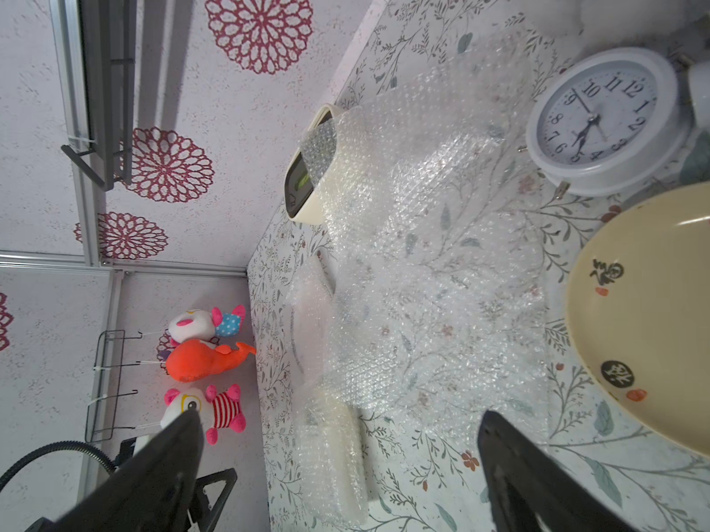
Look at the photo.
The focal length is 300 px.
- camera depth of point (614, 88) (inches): 8.3
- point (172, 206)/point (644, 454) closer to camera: point (644, 454)
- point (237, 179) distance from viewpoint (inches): 29.0
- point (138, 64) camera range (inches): 18.9
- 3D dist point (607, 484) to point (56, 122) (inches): 34.4
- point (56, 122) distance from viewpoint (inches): 19.9
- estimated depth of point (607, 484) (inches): 9.3
